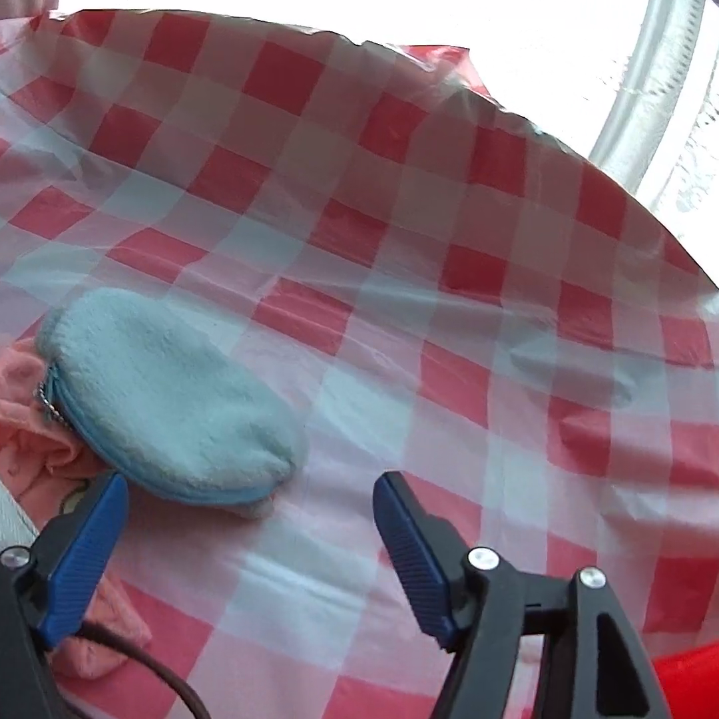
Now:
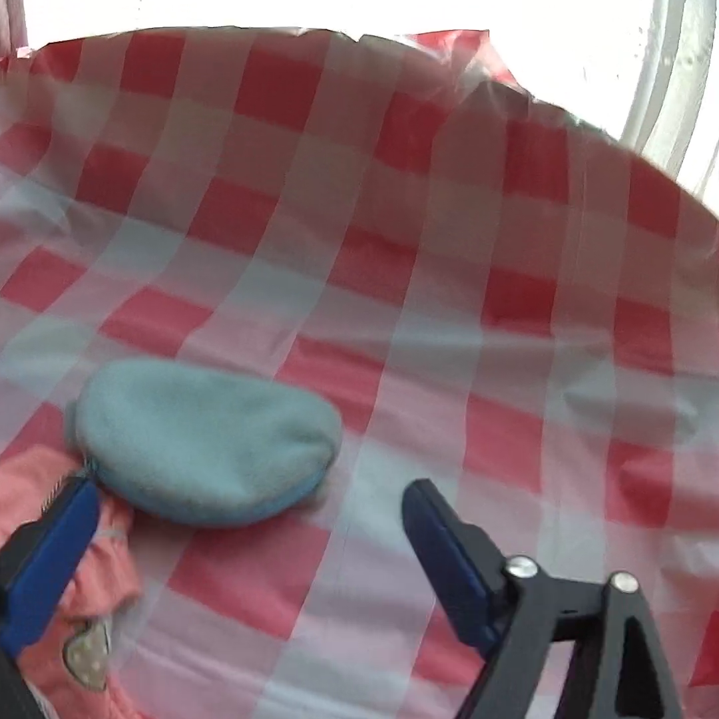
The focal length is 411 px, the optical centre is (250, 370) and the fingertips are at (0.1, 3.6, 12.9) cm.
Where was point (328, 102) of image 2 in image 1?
[325, 94]
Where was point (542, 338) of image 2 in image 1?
[492, 306]
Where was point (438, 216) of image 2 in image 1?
[408, 198]
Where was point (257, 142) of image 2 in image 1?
[259, 120]
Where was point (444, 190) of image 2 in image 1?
[415, 177]
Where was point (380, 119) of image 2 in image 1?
[368, 113]
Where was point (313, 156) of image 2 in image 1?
[306, 137]
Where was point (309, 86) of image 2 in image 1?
[311, 79]
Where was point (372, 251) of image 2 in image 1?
[348, 221]
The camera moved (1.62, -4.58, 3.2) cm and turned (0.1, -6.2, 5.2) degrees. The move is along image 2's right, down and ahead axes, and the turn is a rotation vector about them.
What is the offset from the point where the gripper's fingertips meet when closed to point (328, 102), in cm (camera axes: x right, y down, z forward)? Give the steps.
Match in image 1: (325, 94)
Lens distortion: too large to triangulate
Estimated depth ≈ 24.3 cm
Right of the camera ≈ 5.5 cm
Down from the camera ≈ -19.0 cm
From the fingertips = (right, down, depth) - fingertips = (5.5, -19.0, 24.3) - (0.1, 3.6, 12.9) = (5.4, -22.6, 11.4) cm
Would the fingertips close on that exact spot? no
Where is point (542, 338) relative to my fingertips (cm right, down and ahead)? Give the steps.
Match in image 1: (492, 306)
Lens distortion: too large to triangulate
Estimated depth ≈ 22.5 cm
Right of the camera ≈ 19.7 cm
Down from the camera ≈ -2.1 cm
From the fingertips = (right, down, depth) - fingertips = (19.7, -2.1, 22.5) - (0.1, 3.6, 12.9) = (19.6, -5.7, 9.6) cm
Would the fingertips close on that exact spot? no
